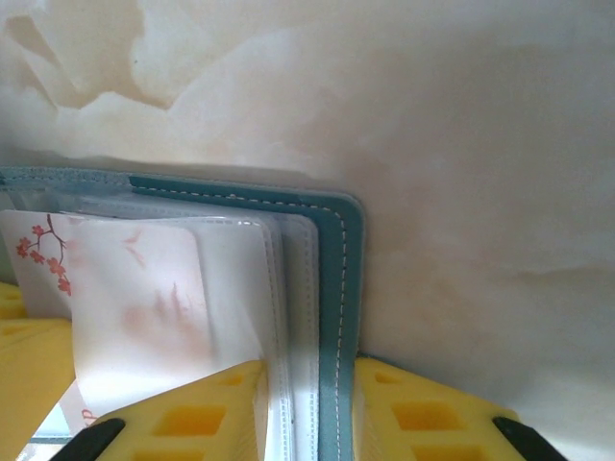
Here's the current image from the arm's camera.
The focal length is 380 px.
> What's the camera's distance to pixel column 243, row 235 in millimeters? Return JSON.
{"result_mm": 77}
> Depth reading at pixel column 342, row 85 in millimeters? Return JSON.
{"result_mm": 68}
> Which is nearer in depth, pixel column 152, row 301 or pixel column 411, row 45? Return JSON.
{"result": "pixel column 411, row 45"}
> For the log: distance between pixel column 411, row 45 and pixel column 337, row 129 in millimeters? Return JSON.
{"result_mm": 19}
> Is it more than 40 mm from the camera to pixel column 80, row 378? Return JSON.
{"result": true}
